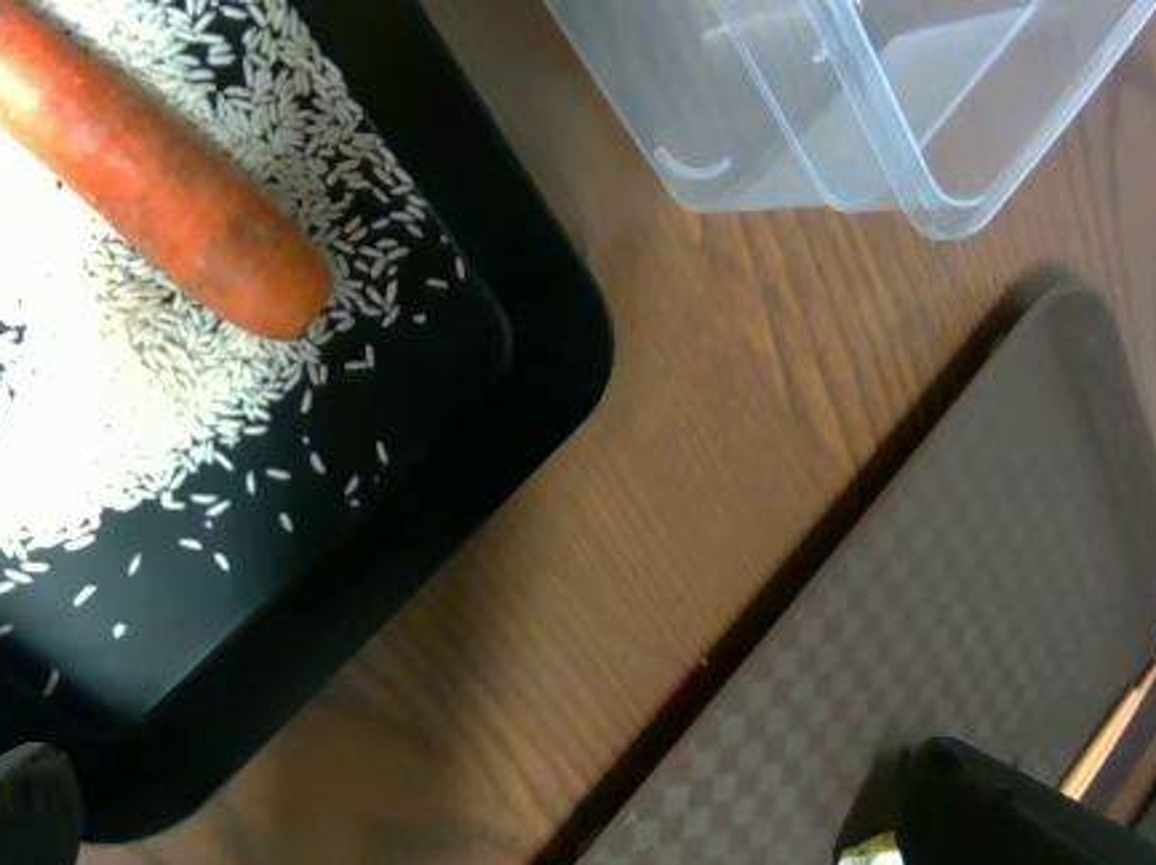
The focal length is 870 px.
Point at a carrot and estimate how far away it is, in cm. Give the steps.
Position in the image: (124, 150)
Edge pixels: (65, 180), (142, 91)
Size in the image = √((142 - 65)² + (180 - 91)²) = 118 px
Real size ≈ 2.6 cm
Distance = focal length × real size / size in the image = 870 × 2.6 / 118 = 19.2 cm
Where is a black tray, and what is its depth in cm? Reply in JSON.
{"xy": [158, 716], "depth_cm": 23.3}
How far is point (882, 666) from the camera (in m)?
0.384
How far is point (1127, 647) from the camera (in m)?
0.494
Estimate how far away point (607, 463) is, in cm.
29.6
